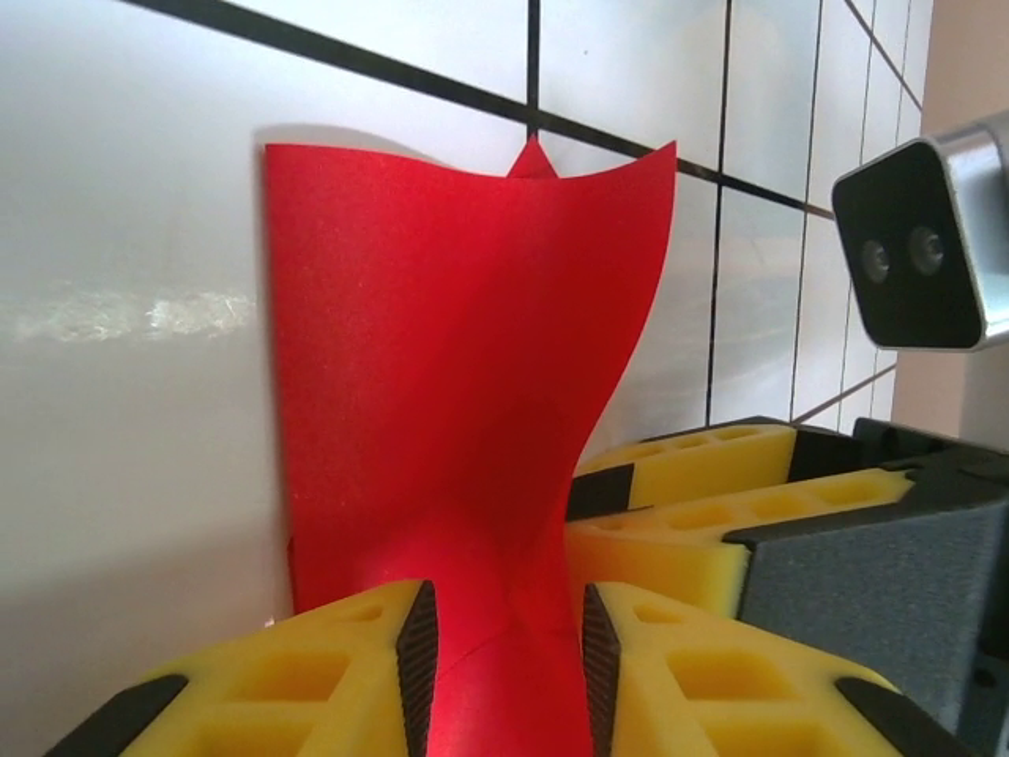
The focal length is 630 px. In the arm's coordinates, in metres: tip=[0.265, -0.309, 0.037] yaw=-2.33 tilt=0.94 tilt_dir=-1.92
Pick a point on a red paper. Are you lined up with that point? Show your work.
Red paper: at (461, 314)
Where the gripper would land if lowered vertically: (395, 564)
Offset right in the picture ≈ 0.016 m
Offset up in the picture ≈ 0.044 m
Picture right, in the arm's axes = (cos(yaw), sin(yaw)) = (cos(-2.33), sin(-2.33)) = (-0.688, -0.725)
Picture up, in the arm's axes = (-sin(yaw), cos(yaw)) = (0.725, -0.688)
Move = offset right × picture right + offset up × picture up = 0.016 × (-0.688, -0.725) + 0.044 × (0.725, -0.688) = (0.021, -0.042) m
Goal = tip + move = (0.265, -0.309) + (0.021, -0.042) = (0.286, -0.351) m
Distance to move = √(0.021² + (-0.042)²) = 0.047 m
Lined up (within 0.02 m)? 0.047 ≥ 0.02, so no
